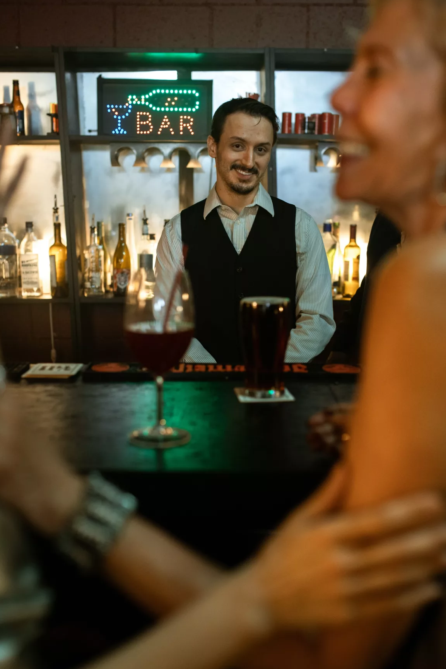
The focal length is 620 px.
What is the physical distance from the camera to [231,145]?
2.66m

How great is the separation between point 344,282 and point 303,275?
24.1 inches

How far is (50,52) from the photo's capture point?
120 inches

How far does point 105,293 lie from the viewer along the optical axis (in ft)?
10.7

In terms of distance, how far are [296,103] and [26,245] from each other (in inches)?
66.2

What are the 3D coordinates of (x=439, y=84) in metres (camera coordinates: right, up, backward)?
(0.23, 0.27, -0.68)

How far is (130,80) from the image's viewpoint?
10.2 ft

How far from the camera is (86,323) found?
3484 millimetres

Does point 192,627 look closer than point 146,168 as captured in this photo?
Yes

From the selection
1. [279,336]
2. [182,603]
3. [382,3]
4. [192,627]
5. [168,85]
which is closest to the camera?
[192,627]

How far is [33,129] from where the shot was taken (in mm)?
3438

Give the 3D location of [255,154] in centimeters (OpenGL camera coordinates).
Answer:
(14, 77, -267)

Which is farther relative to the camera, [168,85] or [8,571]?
[168,85]

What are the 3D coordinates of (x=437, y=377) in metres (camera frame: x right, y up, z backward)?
(0.19, -0.04, -0.55)

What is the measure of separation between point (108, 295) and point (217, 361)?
0.92 metres

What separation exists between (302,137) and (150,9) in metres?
1.09

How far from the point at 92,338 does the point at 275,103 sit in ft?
5.41

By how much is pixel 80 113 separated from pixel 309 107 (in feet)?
4.11

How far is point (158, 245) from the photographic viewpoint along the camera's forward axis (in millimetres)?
2802

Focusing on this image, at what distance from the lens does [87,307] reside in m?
3.46

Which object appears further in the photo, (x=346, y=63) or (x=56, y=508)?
(x=346, y=63)

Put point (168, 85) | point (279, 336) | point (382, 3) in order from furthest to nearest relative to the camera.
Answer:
point (168, 85) > point (279, 336) > point (382, 3)

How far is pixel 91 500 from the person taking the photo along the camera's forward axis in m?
0.61
